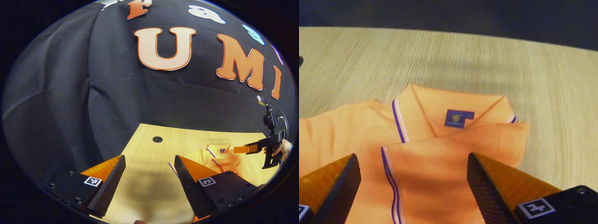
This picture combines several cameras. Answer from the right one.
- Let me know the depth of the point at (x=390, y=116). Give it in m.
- Estimated at 0.302 m.
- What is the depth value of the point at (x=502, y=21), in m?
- The camera is 0.350 m from the point at (x=502, y=21).
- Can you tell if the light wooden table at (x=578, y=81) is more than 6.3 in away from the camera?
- Yes.
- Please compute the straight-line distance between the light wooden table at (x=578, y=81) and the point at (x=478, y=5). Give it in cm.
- Approximately 25.1 cm.
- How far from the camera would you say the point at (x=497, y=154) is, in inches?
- 10.7 in, roughly.
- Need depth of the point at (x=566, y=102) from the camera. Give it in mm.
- About 330 mm.
